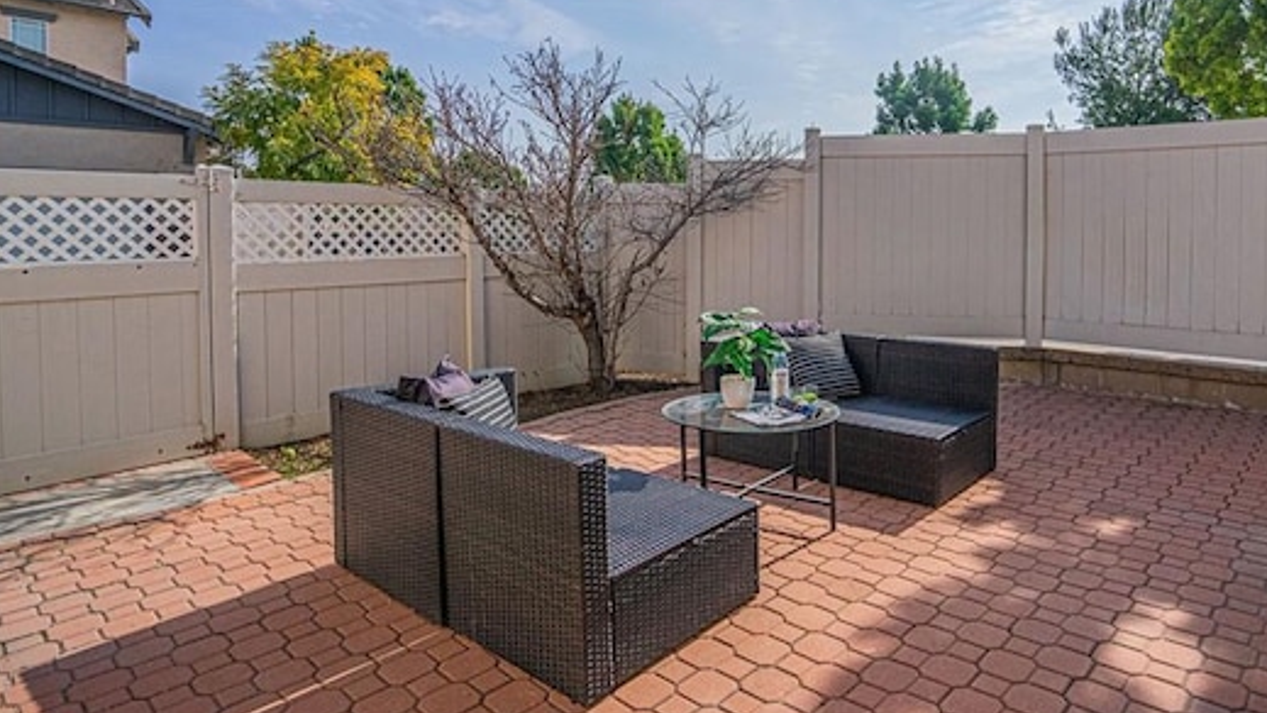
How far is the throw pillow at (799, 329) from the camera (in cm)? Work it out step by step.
Endpoints: (772, 330), (823, 327)
Real size ~ 32.7 cm
Apparent size = sqrt((823 - 772)**2 + (330 - 327)**2) = 51 px
Focal length ~ 740 px
Depth = focal length * real size / apparent size = 740 * 32.7 / 51 = 474.5 cm
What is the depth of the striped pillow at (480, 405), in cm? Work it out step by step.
Endpoints: (448, 400), (517, 425)
Real size ~ 31.2 cm
Apparent size = sqrt((517 - 448)**2 + (425 - 400)**2) = 73 px
Depth = focal length * real size / apparent size = 740 * 31.2 / 73 = 316.3 cm
